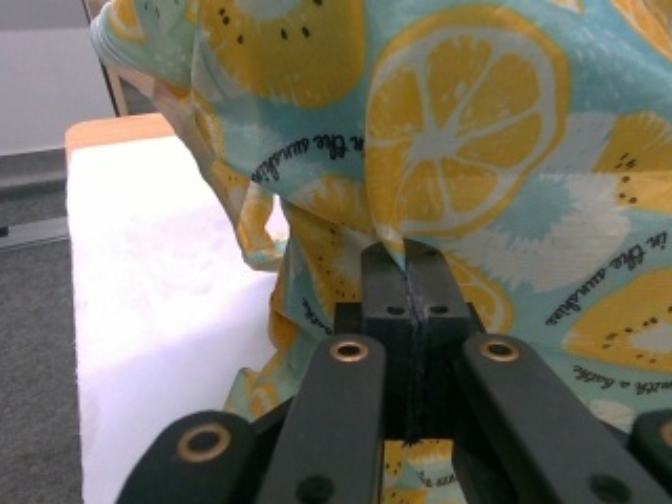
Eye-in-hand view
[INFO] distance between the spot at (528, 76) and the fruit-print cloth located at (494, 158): 0.022m
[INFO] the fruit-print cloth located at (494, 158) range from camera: 0.112m
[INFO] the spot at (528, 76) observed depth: 0.096m
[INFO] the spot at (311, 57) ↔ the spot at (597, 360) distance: 0.131m
